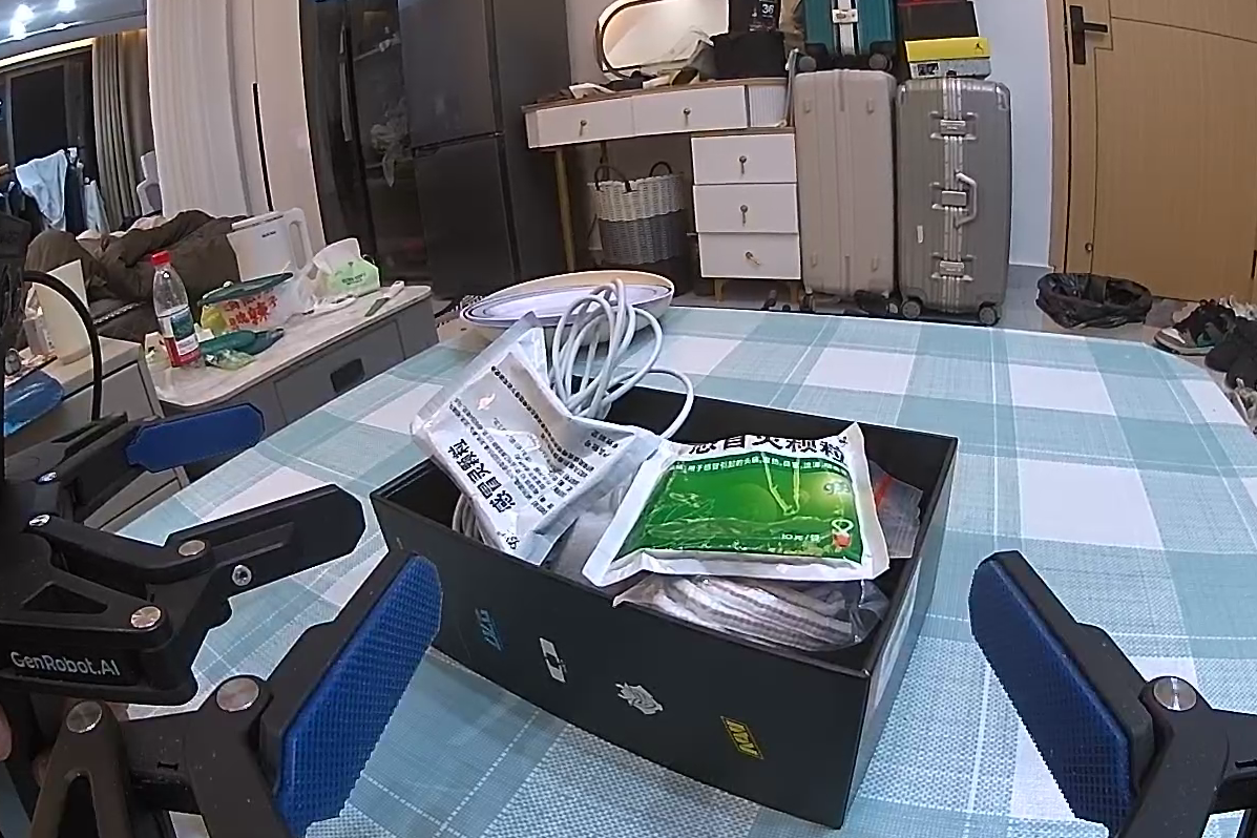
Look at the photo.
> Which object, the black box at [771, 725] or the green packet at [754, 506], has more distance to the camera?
The green packet.
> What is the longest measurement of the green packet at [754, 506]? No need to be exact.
76 mm.
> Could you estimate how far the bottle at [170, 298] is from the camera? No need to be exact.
787 mm.
